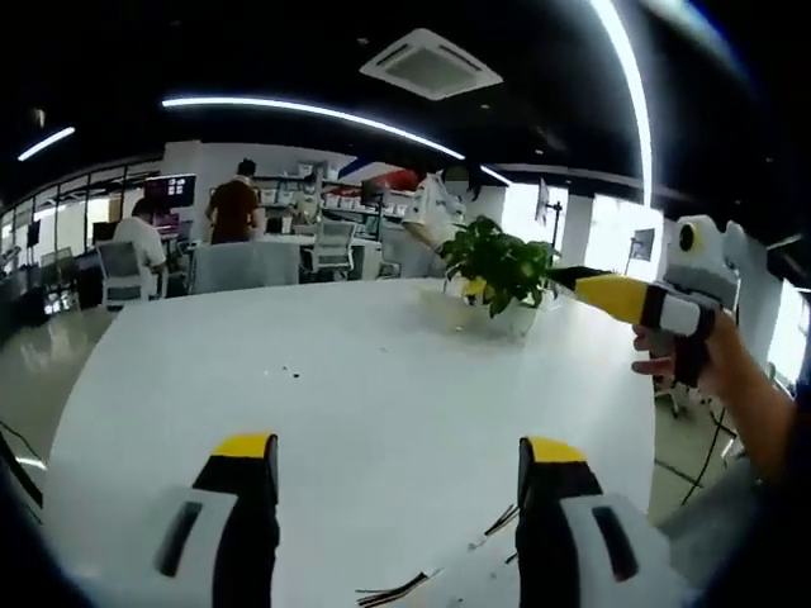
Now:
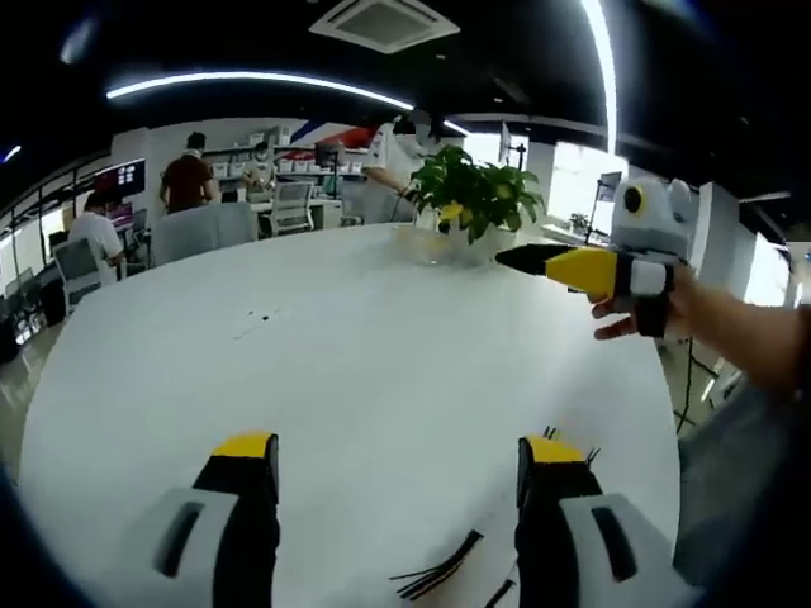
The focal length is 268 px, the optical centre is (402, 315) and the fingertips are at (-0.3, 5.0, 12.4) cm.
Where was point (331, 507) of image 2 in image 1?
[328, 530]
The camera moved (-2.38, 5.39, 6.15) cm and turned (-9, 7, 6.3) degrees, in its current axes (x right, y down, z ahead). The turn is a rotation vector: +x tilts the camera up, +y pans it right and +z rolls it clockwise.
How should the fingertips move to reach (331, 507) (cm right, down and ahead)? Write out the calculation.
Match in image 1: (328, 530)
Lens distortion: too large to triangulate
Depth by eye ≈ 14.8 cm
Right of the camera ≈ -5.0 cm
Down from the camera ≈ 13.5 cm
Offset = (right, down, depth) - fingertips = (-5.0, 13.5, 14.8) - (-0.3, 5.0, 12.4) = (-4.7, 8.5, 2.4) cm
Is that point where the fingertips would close? no
